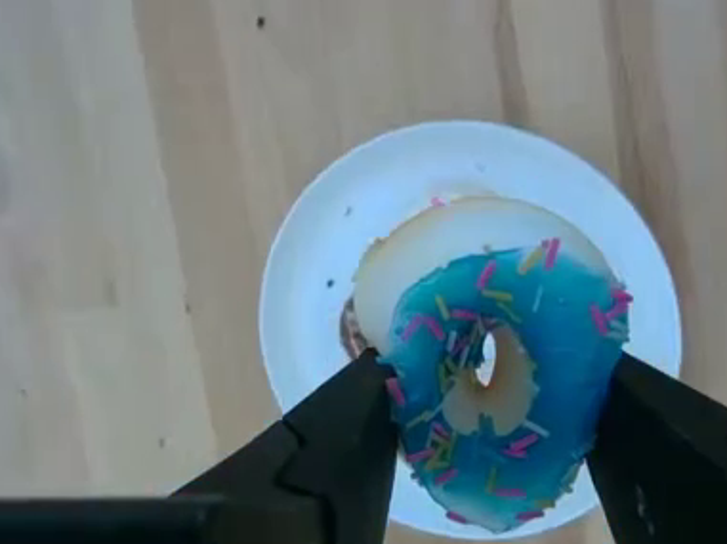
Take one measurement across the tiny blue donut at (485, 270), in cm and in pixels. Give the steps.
Real size ≈ 4.9 cm
Edge pixels: (459, 201), (556, 497)
Size in pixels = √((556 − 459)² + (497 − 201)²) = 311 px
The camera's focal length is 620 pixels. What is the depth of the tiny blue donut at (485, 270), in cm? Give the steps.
Distance = focal length × real size / size in pixels = 620 × 4.9 / 311 = 9.8 cm
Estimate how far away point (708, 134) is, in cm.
26.5
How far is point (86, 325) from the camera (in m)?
0.360
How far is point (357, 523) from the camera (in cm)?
7.2
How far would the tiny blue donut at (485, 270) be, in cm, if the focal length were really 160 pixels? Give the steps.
Distance = focal length × real size / size in pixels = 160 × 4.9 / 311 = 2.5 cm
